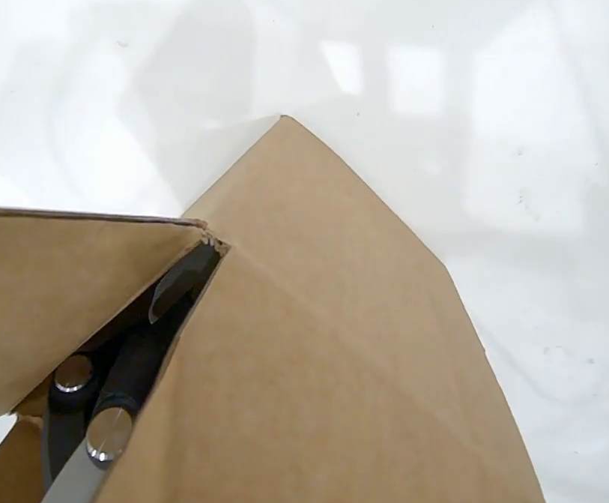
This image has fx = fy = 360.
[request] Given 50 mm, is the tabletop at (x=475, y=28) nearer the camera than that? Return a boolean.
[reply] false
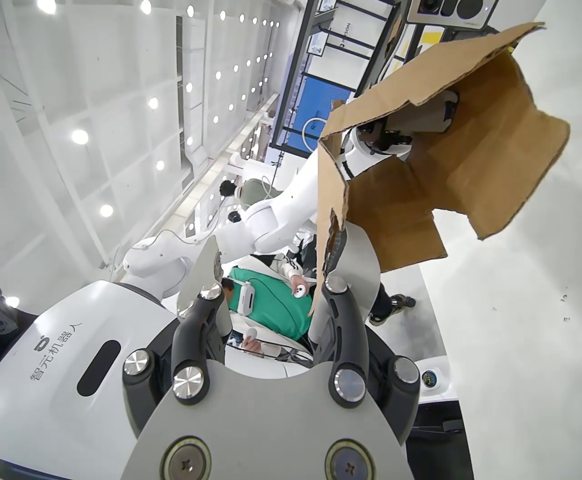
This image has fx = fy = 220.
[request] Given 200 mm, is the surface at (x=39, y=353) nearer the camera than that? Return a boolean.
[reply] false
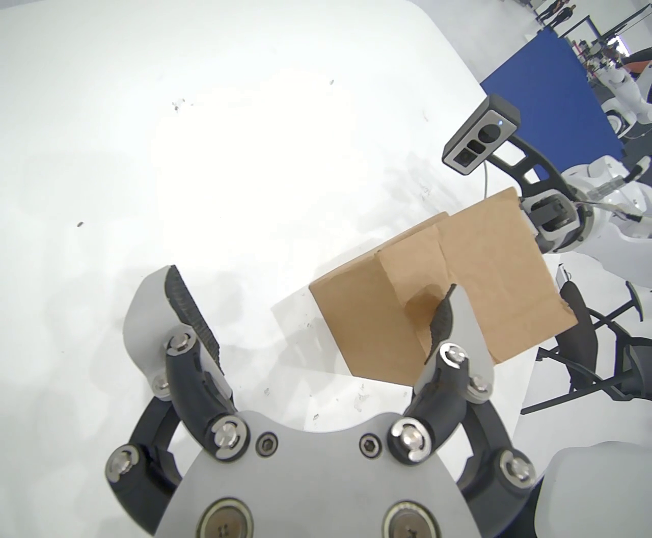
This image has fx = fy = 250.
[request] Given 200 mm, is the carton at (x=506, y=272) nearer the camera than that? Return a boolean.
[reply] true
